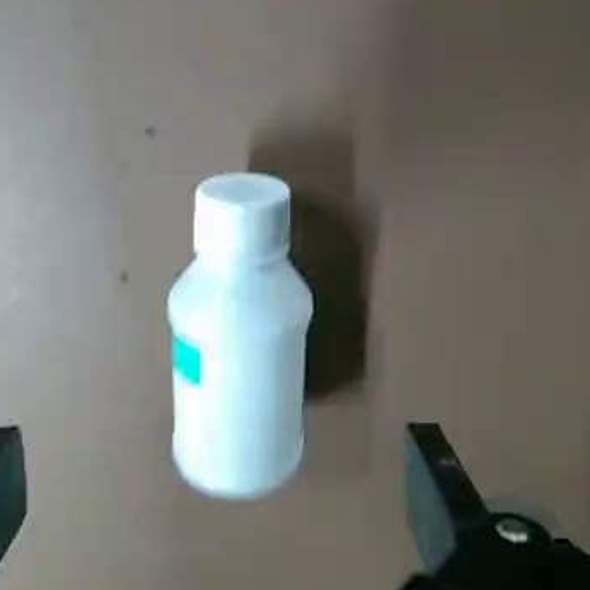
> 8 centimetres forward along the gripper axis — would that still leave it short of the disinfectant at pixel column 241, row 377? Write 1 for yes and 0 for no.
0
